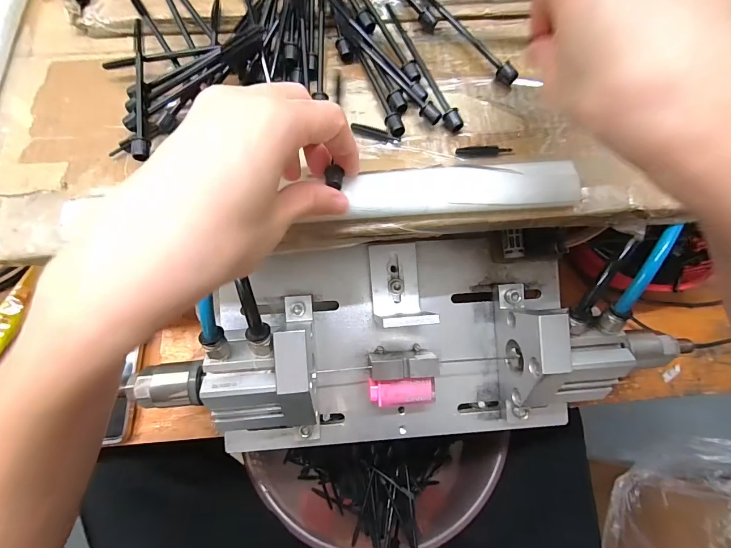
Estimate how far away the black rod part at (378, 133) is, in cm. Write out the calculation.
Edges: (350, 128), (400, 140)
True size ≈ 3.3 cm
Size in pixels = √((400 - 350)² + (140 - 128)²) = 51 px
Focal length ≈ 360 px
Depth = focal length · true size / size in pixels = 360 · 3.3 / 51 = 23.3 cm
